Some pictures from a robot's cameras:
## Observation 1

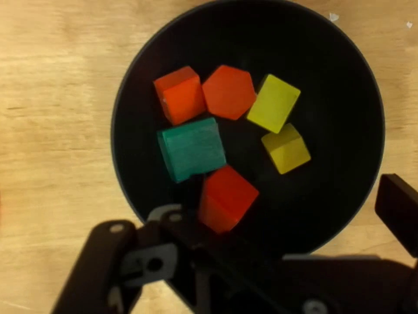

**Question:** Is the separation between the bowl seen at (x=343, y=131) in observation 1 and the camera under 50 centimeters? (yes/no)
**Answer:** Yes.

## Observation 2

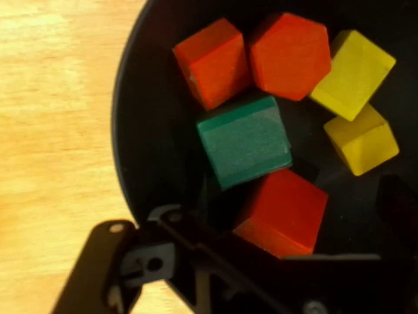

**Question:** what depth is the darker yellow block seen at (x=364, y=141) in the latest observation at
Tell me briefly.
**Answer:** Looks like 16.2 centimeters.

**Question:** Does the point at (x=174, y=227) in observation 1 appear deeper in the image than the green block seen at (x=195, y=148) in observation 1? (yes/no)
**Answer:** No.

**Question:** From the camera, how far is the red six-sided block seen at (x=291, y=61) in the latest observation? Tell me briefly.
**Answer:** Around 14.1 centimeters.

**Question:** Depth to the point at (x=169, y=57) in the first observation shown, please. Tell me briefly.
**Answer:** Roughly 20.9 centimeters.

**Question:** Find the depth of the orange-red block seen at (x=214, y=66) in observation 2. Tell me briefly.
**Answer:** 14.2 centimeters, roughly.

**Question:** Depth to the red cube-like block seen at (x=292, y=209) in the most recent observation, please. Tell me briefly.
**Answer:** 15.9 centimeters.

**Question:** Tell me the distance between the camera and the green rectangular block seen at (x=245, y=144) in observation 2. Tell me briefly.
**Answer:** Estimated at 15.1 centimeters.

